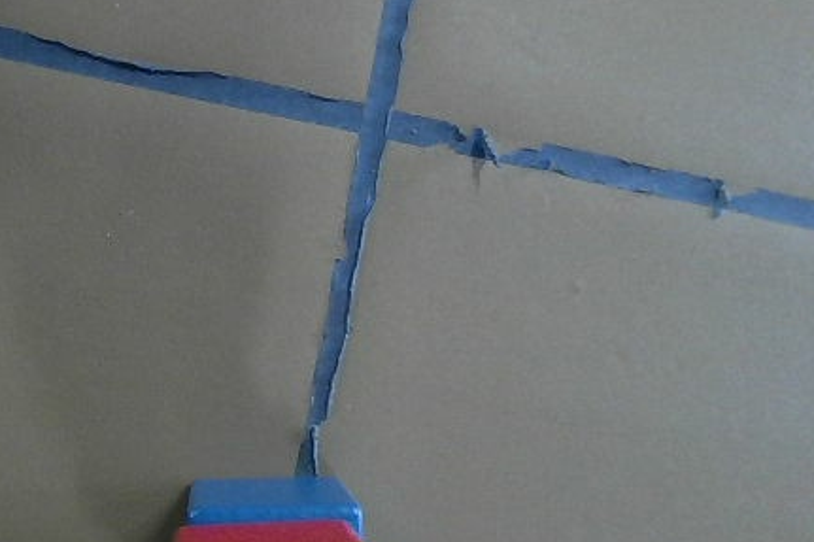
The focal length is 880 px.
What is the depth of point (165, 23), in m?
0.288
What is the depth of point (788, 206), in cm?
31.2
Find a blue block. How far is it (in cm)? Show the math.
Position in the image: (282, 493)
Opposite edges: (190, 497), (360, 506)
Apparent size = √((360 - 190)² + (506 - 497)²) = 170 px
Real size ≈ 5.3 cm
Distance = focal length × real size / apparent size = 880 × 5.3 / 170 = 27.4 cm
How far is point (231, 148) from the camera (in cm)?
29.2
